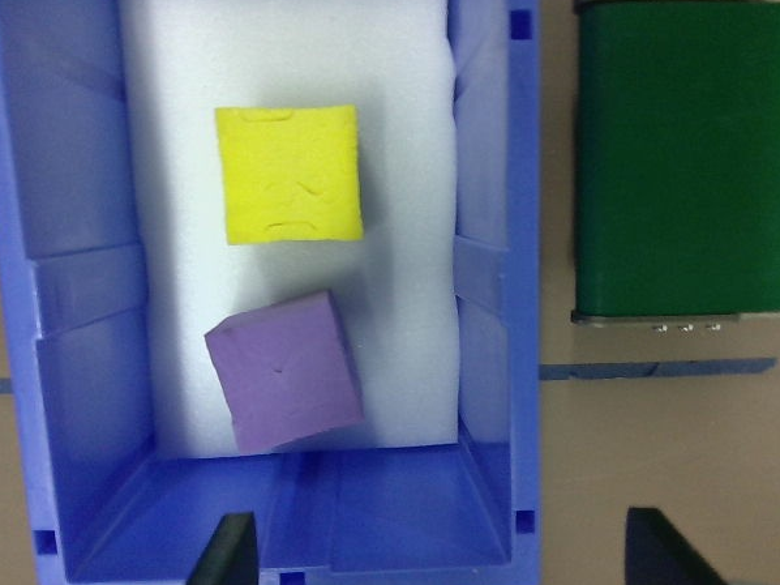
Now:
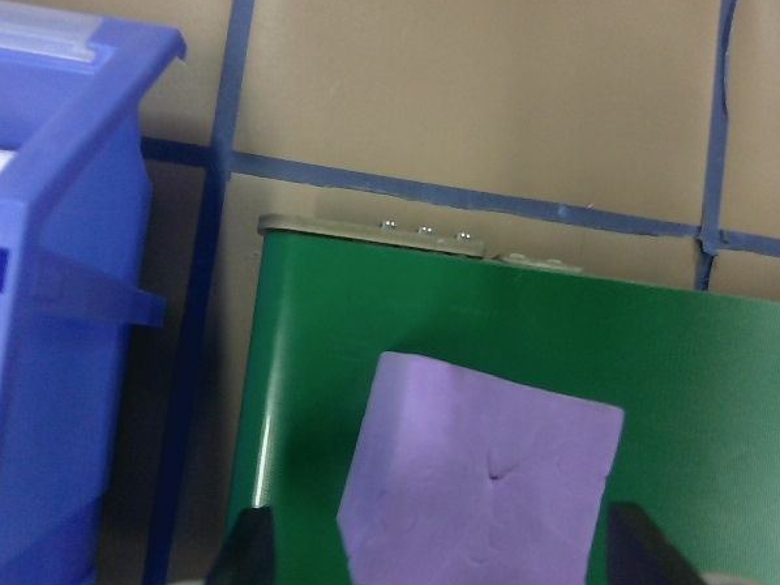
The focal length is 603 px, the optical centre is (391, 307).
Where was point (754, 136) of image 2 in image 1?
out of view
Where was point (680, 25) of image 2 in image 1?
out of view
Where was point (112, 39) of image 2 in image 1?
out of view
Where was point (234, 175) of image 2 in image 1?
out of view
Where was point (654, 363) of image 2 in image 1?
out of view
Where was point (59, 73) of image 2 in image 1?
out of view
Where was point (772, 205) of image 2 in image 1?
out of view
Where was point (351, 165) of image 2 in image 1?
out of view
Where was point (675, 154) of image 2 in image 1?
out of view
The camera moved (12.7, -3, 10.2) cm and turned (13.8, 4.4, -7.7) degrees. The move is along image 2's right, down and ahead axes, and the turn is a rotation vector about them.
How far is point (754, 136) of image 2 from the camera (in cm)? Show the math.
Same point in image 1: out of view, so can't triangulate
Estimated depth ≈ 30.4 cm
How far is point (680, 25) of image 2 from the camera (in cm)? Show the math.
Same point in image 1: out of view, so can't triangulate
Estimated depth ≈ 30.4 cm
